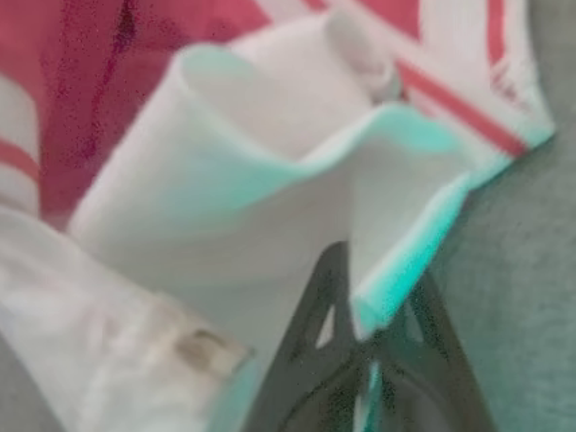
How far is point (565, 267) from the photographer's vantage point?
104 mm

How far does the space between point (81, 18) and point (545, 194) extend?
10.0 cm

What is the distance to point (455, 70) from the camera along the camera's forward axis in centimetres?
12.0

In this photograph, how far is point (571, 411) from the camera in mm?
97

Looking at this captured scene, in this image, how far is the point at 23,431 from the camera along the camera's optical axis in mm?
151

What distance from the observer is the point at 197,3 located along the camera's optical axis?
0.515 feet

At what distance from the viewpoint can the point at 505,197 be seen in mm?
113

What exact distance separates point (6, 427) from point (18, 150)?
0.078 m

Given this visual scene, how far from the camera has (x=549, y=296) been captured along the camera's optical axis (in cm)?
10.4

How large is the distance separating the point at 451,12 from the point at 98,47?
7.7cm

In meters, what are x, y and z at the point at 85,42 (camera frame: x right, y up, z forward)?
(-0.043, 0.037, 0.147)

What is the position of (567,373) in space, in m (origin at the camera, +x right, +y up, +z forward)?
(0.043, -0.024, 0.098)

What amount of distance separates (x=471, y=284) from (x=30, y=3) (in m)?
0.088

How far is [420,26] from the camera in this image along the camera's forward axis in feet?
0.424

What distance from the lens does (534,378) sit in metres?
0.101

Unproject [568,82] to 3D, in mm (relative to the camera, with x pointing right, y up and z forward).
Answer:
(50, 24, 114)
